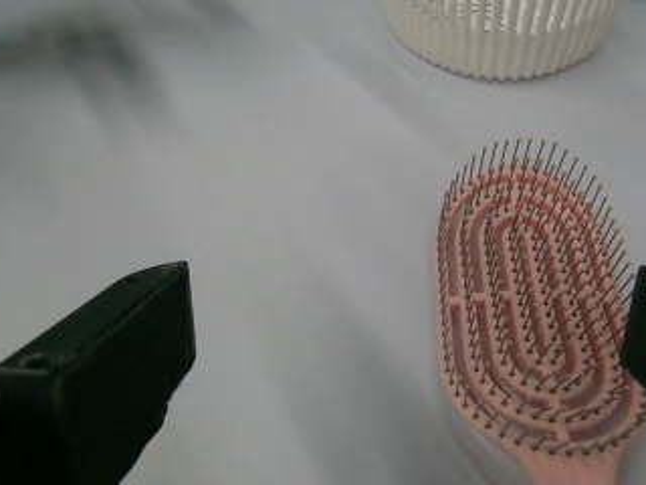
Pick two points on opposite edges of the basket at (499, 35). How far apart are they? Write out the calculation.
True size ≈ 11.7 cm
Edge pixels: (400, 40), (602, 40)
Size in pixels = 602 - 400 = 202 px
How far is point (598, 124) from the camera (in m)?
0.227
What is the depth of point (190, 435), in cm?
16.4
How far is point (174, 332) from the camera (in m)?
0.079
